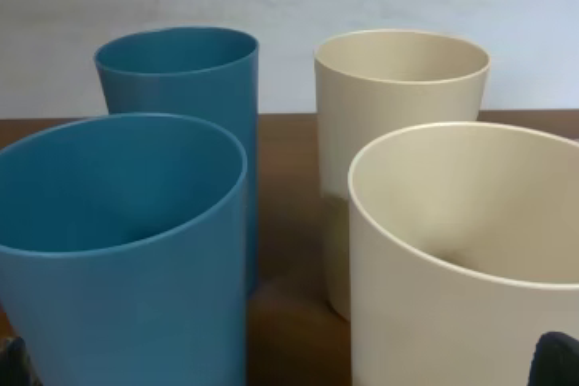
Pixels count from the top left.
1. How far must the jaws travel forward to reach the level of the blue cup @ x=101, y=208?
111 mm
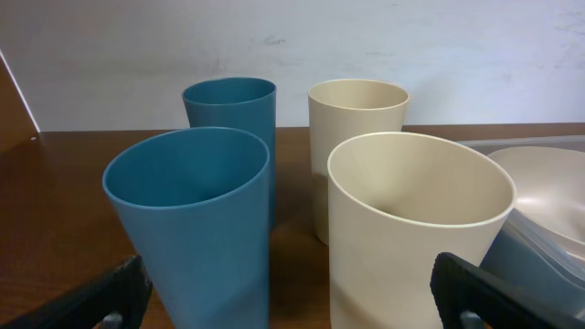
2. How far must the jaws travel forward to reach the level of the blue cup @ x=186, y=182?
111 mm
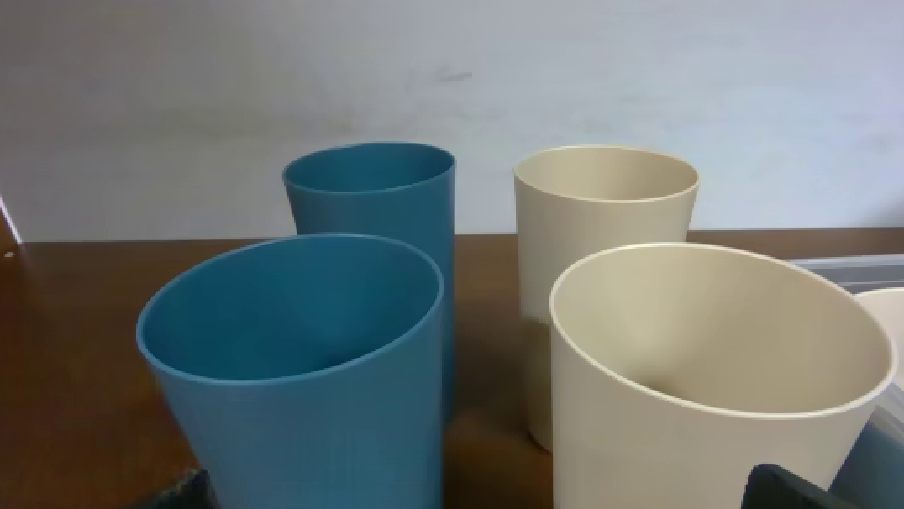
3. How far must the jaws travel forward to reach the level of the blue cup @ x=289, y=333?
111 mm
